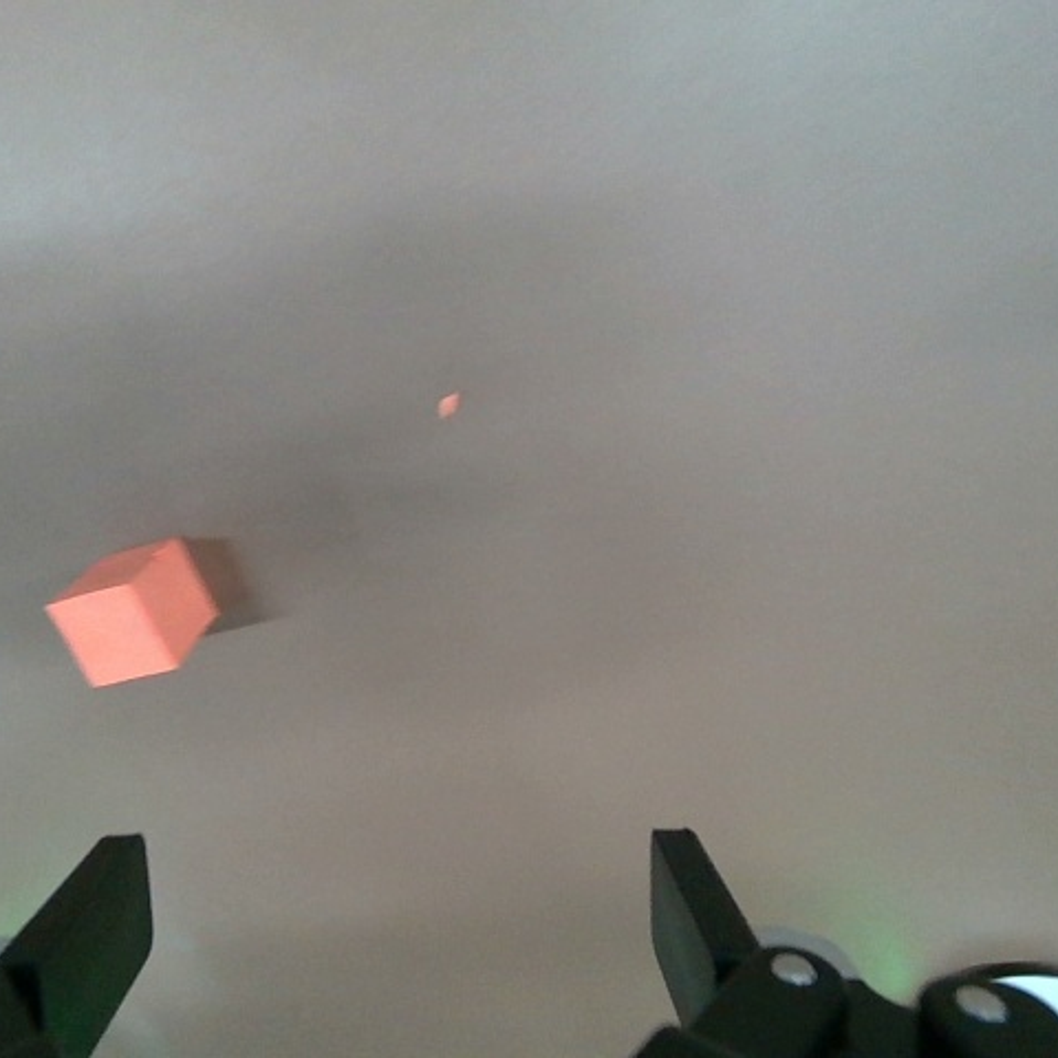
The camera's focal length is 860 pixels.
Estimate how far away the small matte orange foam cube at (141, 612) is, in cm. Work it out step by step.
Real size ≈ 8.7 cm
Endpoints: (71, 649), (204, 580)
Size in pixels = √((204 - 71)² + (649 - 580)²) = 150 px
Depth = focal length × real size / size in pixels = 860 × 8.7 / 150 = 49.9 cm
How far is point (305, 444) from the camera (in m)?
0.494
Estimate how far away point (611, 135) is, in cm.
39.7
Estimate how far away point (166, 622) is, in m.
0.495
